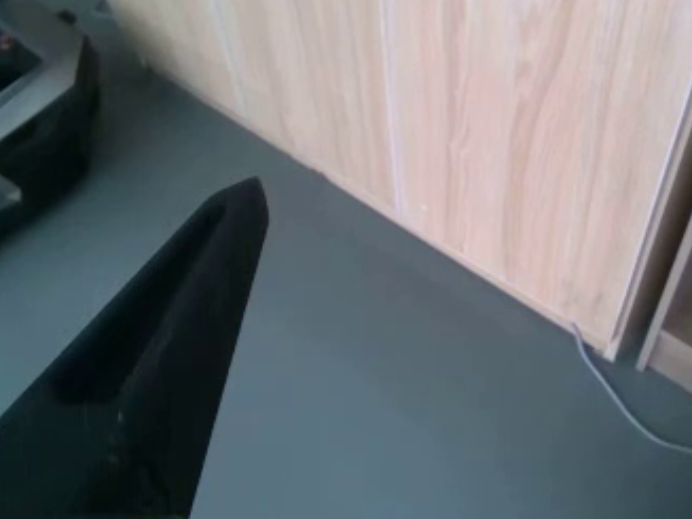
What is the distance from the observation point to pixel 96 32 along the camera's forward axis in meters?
1.506

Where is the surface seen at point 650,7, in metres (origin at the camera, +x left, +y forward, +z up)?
(-0.282, 0.598, 0.234)

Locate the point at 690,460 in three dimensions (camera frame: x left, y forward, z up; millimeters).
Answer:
(-476, 909, -281)

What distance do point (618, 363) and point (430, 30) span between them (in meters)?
0.558

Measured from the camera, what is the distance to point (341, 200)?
47.83 inches

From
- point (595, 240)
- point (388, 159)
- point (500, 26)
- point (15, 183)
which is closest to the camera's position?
point (500, 26)

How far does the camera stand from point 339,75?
38.78 inches

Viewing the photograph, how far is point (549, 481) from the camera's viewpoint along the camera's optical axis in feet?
3.009

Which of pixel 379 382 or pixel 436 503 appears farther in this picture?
pixel 379 382

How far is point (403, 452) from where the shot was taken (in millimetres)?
963

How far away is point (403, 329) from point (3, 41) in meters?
0.816

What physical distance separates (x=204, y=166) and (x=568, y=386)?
2.401ft

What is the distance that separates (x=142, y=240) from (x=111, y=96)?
36.0 centimetres

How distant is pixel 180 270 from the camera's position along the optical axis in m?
0.107

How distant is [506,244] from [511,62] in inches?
11.68

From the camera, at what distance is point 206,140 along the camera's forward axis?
4.304 feet

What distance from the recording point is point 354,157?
1096 millimetres

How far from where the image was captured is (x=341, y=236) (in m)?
1.173

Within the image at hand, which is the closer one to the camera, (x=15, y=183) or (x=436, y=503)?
(x=436, y=503)

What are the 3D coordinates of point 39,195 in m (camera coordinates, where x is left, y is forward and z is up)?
(0.492, 1.224, 0.106)

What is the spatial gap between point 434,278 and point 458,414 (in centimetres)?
22.8

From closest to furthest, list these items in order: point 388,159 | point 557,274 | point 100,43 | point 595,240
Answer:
point 595,240 → point 557,274 → point 388,159 → point 100,43

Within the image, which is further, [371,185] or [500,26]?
[371,185]
